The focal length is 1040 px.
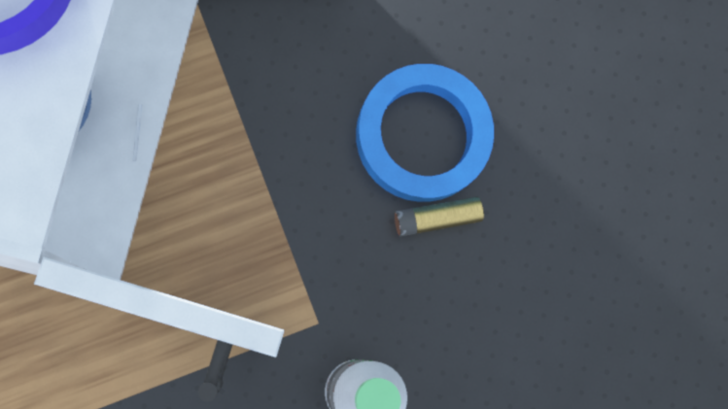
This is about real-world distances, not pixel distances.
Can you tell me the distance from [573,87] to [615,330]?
208mm

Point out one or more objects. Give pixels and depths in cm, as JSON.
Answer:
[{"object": "battery", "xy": [438, 216], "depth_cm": 83.9}, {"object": "bottle", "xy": [366, 395], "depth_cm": 69.6}]

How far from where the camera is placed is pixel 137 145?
830 millimetres

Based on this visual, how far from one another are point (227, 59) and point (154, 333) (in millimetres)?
232

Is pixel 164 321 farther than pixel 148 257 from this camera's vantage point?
No

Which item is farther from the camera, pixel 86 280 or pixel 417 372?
pixel 417 372

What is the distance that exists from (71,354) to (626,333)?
17.78 inches

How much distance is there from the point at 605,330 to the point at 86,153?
448mm

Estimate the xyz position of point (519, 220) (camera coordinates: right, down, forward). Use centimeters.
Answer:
(13.0, 1.3, 86.8)

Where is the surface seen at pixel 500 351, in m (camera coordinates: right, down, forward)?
(0.111, 0.120, 0.851)

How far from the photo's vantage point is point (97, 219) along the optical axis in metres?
0.821

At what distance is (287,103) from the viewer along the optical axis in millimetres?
859

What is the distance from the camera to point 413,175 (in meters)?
0.838

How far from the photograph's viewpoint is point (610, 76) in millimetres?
894

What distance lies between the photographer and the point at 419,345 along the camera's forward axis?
0.844m

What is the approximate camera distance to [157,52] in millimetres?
845

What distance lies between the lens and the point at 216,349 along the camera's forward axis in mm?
598
